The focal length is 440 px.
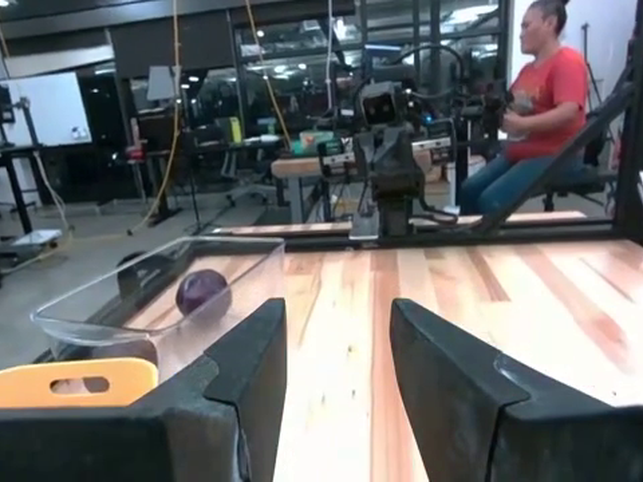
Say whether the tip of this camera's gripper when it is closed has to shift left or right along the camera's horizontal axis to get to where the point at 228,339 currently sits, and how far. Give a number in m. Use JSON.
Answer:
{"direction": "left", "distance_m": 0.022}

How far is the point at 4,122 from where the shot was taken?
3.10 m

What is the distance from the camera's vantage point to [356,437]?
33.3 centimetres

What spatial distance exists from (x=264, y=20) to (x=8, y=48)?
262.7cm

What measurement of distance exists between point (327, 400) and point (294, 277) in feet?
0.99

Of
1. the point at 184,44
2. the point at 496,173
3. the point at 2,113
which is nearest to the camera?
the point at 496,173

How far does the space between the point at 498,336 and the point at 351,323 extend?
0.515 feet

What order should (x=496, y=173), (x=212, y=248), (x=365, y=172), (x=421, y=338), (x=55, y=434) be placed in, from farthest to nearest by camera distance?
(x=496, y=173) → (x=212, y=248) → (x=365, y=172) → (x=421, y=338) → (x=55, y=434)

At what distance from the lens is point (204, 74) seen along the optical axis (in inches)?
159.63

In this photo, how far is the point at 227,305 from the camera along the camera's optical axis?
1.205 ft

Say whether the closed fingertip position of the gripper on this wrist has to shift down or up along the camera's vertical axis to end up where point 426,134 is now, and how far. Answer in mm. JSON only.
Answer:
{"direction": "up", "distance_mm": 162}

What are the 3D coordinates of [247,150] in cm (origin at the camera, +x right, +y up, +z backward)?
(-68.6, 82.8, -395.7)

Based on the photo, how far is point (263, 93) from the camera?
161.43 inches

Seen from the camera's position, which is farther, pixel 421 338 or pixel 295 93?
pixel 295 93

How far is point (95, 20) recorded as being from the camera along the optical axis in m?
4.08

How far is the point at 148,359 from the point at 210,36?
4296 mm

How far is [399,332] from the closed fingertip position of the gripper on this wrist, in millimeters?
18

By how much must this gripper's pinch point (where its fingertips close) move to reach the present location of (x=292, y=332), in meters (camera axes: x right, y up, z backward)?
(-0.038, -0.085, -0.387)

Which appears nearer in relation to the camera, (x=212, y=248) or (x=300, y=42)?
(x=212, y=248)

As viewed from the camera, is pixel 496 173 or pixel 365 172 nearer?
pixel 365 172

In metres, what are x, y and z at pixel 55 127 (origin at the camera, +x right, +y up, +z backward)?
(-2.578, 1.098, -4.053)

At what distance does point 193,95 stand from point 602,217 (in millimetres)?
3941

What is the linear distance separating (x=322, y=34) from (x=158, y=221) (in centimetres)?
242.0

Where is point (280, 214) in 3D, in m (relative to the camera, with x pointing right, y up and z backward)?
(-0.261, 0.164, -2.734)

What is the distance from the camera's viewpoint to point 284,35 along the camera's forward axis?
13.242 ft

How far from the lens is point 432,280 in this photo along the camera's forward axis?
609 mm

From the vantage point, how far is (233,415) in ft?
0.19
